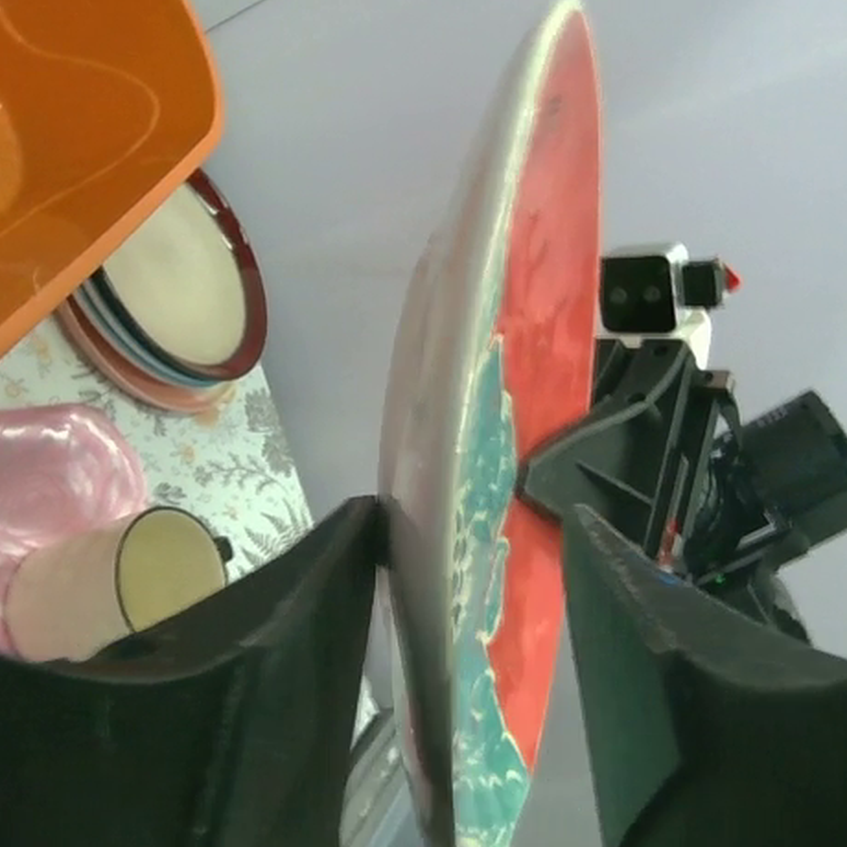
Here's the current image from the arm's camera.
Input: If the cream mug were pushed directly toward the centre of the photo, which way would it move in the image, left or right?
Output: right
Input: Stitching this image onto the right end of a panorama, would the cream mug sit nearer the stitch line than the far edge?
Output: yes
